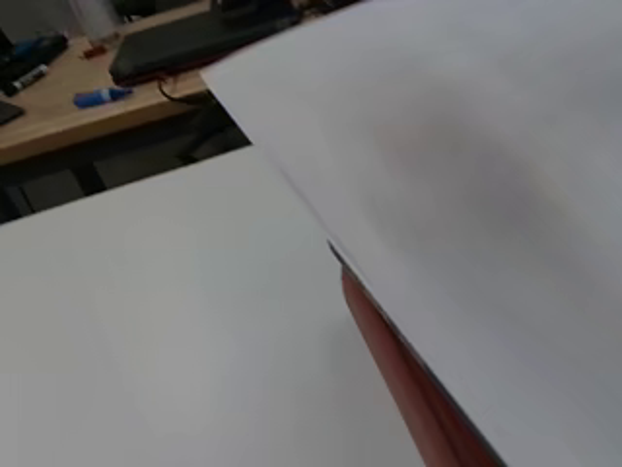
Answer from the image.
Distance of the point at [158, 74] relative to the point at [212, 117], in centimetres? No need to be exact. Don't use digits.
fifteen centimetres
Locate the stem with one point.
stem not visible
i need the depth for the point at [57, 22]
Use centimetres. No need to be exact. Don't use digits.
one hundred forty-eight centimetres
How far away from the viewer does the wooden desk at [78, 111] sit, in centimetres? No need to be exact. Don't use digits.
one hundred seven centimetres
